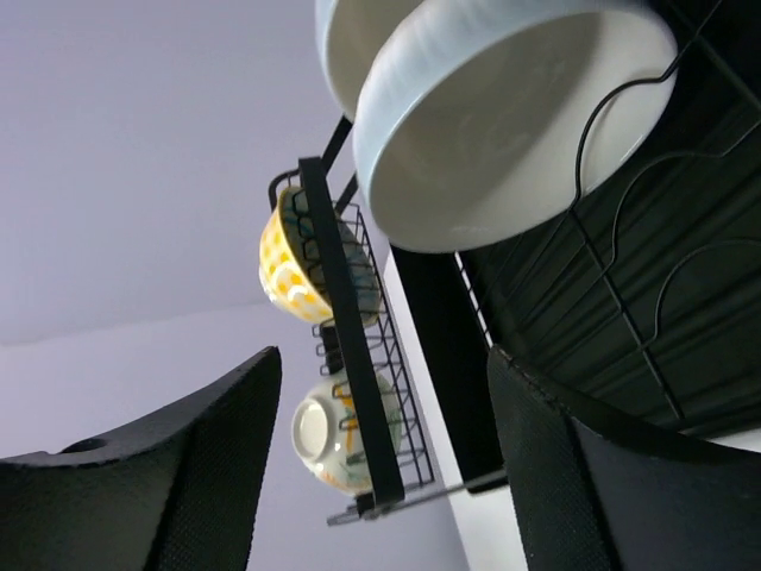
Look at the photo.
To bring the tool in line with the yellow patterned bowl at [291, 278], nudge it left.
Moving straight along its axis, the tool tip reaches the level of the yellow patterned bowl at [291, 278] after 0.128 m.
